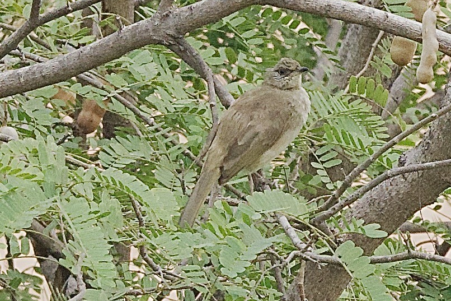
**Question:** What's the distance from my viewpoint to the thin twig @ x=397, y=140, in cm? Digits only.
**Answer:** 103.2

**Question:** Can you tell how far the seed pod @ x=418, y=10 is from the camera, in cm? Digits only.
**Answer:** 117.8

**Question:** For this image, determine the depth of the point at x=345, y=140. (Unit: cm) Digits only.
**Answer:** 128.5

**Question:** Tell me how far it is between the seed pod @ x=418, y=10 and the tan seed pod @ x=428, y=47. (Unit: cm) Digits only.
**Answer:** 10.5

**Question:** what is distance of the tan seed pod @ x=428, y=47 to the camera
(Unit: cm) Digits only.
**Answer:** 108.4

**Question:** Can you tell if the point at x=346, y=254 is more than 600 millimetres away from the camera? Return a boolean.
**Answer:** True

